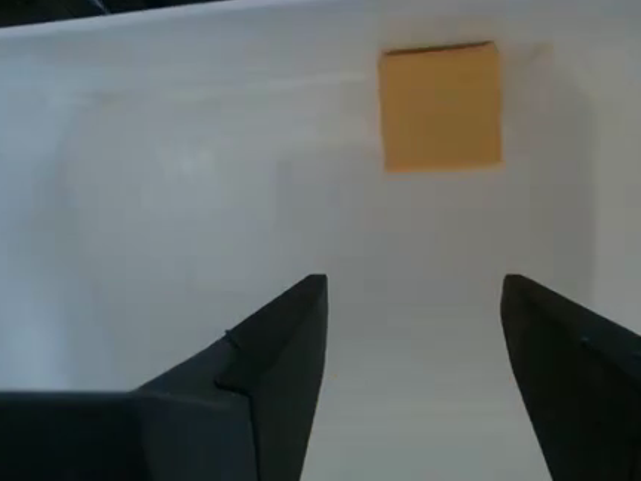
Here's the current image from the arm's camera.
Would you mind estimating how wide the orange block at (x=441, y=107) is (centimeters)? Just about 3.0cm.
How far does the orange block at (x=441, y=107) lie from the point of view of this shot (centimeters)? It's 12.0cm away.
